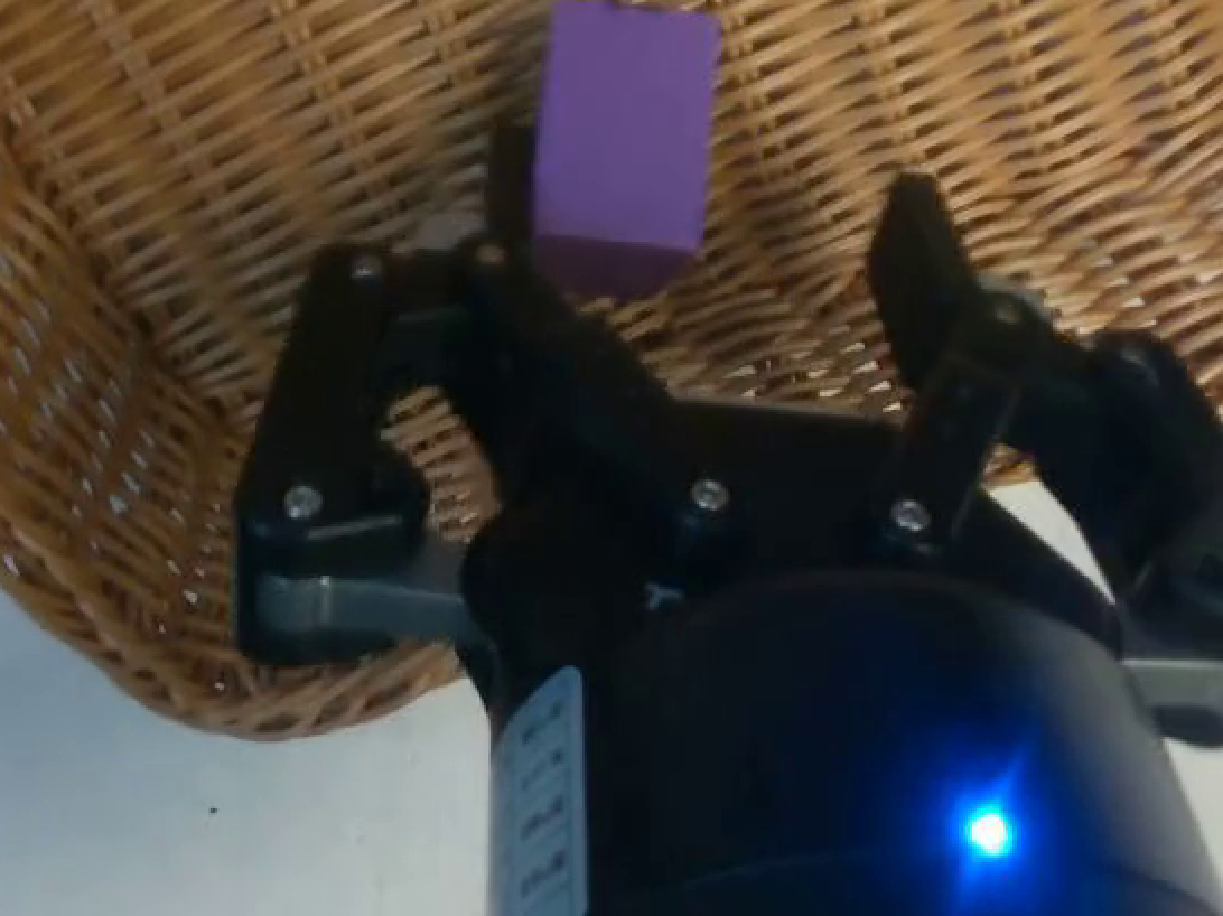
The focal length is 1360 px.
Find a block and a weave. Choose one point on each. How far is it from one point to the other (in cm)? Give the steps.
Block: pixel (623, 139), depth ≈ 22.7 cm
Weave: pixel (126, 175), depth ≈ 27.0 cm
Difference across the image ≈ 9.5 cm
Depth difference = 27.0 − 22.7 = 4.3 cm
Distance = √(difference across the image² + depth difference²) = √(9.5² + 4.3²) = 10.4 cm
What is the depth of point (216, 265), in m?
0.281
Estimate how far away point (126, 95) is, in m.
0.262
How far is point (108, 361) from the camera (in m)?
0.281
